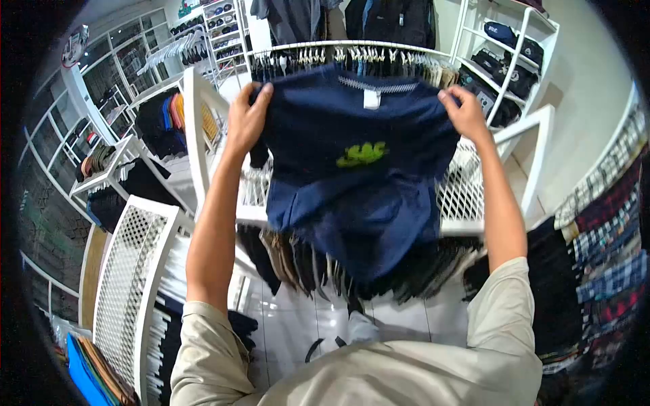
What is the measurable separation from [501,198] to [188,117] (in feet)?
2.28

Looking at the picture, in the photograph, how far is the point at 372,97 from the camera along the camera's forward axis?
360mm

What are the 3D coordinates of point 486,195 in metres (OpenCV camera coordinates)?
(0.274, -0.011, 0.310)

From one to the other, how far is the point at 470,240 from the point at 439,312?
40.50 inches

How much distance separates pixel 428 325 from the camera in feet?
4.05

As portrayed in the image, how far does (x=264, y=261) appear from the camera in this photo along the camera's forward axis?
743mm

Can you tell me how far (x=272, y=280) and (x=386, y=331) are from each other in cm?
95.8

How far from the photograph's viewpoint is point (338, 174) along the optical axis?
19.94 inches

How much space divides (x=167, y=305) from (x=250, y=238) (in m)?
0.45

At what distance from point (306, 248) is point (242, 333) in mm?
1011

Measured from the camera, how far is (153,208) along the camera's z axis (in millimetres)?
578

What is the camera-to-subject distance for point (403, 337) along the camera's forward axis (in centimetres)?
121.8

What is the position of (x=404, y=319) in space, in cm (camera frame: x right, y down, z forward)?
(48.4, 84.6, 127.4)

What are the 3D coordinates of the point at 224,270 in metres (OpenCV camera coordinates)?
(-0.181, 0.110, 0.287)

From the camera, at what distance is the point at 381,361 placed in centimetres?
30.3

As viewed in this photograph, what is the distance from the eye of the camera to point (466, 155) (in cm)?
65.4

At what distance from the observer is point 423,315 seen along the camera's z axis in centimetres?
126.8
